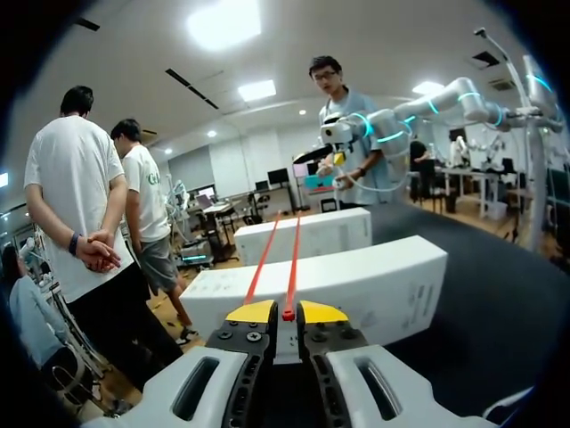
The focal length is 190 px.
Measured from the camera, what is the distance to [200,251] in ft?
7.803

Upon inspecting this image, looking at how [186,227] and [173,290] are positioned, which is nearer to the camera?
[173,290]

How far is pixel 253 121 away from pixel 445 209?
181.81 inches

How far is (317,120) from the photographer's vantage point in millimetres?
4683

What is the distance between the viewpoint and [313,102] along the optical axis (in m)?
3.495

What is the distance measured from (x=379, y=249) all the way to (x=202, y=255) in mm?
2593

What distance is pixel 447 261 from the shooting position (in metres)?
0.277

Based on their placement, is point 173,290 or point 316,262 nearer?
point 316,262

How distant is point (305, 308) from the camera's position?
3.81 inches

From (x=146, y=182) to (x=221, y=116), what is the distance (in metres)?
3.313

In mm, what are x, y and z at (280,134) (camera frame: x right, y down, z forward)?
(-239, -2318, 4733)

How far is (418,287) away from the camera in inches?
5.75

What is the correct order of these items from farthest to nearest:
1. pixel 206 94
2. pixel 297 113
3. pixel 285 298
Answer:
pixel 297 113 > pixel 206 94 > pixel 285 298

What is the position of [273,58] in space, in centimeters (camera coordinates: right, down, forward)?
(-20.0, -214.5, 181.7)

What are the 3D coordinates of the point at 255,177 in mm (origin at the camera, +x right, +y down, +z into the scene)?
(-906, -1131, 4930)

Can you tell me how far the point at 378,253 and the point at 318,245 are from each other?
19.2cm

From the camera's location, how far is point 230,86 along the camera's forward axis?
229.9 cm

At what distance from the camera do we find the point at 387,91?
3090mm

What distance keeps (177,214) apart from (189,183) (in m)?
2.881

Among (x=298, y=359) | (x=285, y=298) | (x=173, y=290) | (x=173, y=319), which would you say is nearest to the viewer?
(x=285, y=298)

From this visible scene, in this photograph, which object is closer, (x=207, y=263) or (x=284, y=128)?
(x=207, y=263)

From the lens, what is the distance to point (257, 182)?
476.2 cm

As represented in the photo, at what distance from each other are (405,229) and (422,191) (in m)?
4.091
